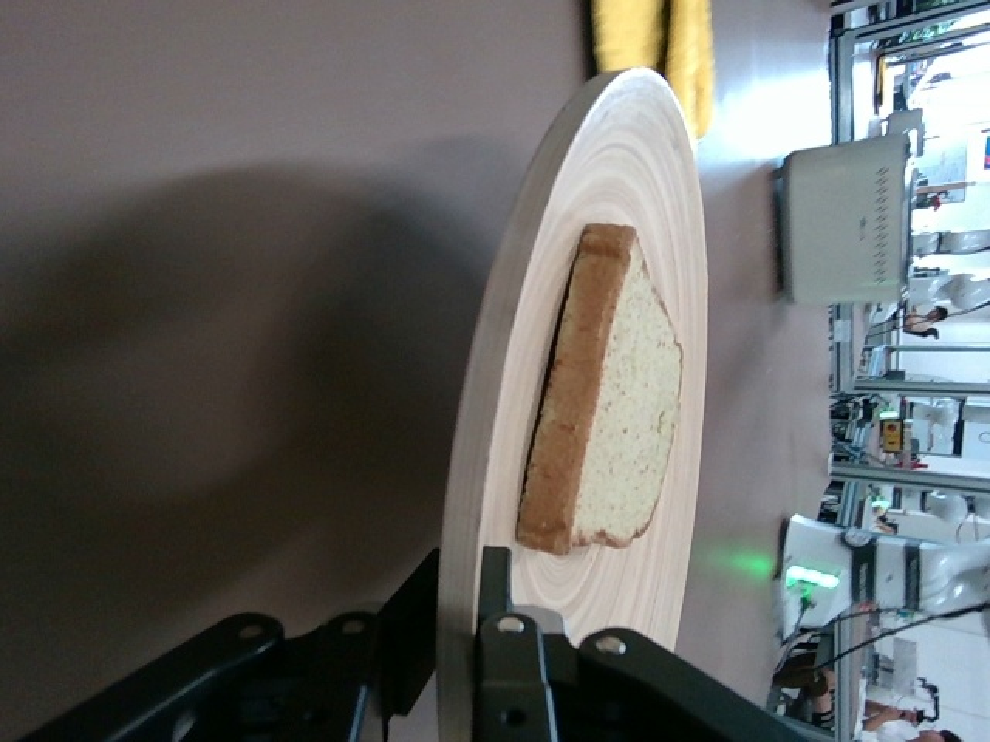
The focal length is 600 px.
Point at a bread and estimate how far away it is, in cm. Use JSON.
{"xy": [604, 439], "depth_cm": 20.1}
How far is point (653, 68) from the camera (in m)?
0.471
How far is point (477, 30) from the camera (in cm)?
30.9
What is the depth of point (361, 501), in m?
0.250
